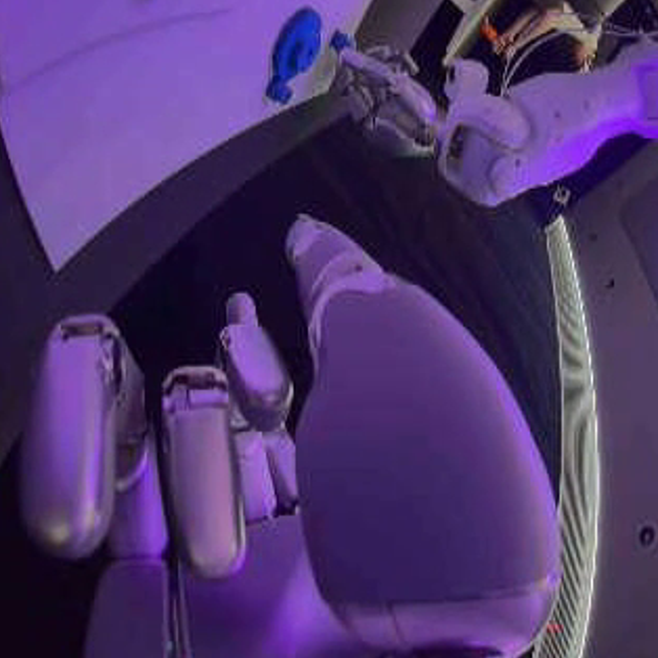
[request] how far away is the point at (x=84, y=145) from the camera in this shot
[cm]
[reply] 11.3
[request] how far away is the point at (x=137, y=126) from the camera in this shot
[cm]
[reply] 14.3
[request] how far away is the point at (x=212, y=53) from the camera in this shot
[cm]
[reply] 15.7
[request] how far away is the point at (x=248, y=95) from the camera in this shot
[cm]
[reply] 23.1
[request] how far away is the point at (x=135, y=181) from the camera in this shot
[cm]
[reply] 17.4
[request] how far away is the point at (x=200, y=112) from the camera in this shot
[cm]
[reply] 19.1
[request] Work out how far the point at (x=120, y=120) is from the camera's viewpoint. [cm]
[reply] 12.7
